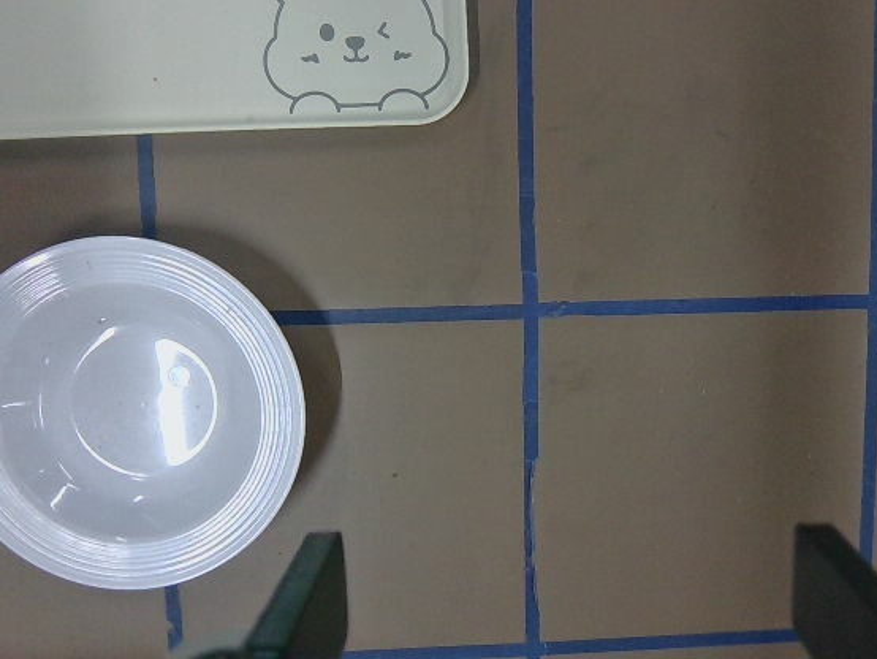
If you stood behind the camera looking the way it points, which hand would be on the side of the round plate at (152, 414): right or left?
left
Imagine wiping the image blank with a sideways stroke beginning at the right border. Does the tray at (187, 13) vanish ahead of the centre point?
no
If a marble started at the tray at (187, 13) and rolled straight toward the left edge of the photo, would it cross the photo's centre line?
no
